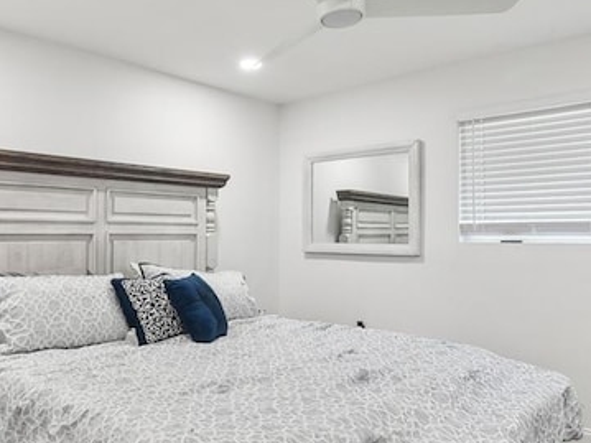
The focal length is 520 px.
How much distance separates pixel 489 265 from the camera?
370 cm

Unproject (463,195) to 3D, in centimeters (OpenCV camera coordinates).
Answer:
(112, -17, 387)

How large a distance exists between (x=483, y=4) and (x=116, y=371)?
1.93m

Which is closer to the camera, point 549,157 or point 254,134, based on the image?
point 549,157

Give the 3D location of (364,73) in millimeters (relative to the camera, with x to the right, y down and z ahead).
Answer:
(471, -1060, 3986)

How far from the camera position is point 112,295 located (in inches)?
99.8

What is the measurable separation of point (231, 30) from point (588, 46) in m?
2.09

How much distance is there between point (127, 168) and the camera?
3168 mm

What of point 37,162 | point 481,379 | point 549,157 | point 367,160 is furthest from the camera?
point 367,160

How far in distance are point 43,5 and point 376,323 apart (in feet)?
10.1

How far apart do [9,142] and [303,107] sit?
254 cm

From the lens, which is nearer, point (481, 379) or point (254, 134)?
point (481, 379)

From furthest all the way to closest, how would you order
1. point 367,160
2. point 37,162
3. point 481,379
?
point 367,160, point 37,162, point 481,379

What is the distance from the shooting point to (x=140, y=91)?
358 cm

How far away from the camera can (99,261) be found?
3.06 metres

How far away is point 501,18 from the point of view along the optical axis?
3.14 m

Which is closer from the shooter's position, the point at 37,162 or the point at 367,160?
the point at 37,162

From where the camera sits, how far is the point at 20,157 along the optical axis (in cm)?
264

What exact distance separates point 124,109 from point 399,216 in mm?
2133

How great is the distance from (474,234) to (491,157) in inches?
20.6

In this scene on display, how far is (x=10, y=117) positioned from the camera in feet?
9.27

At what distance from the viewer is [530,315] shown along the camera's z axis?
3.54 metres

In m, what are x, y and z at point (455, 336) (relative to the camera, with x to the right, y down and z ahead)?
(1.07, 0.80, 3.78)
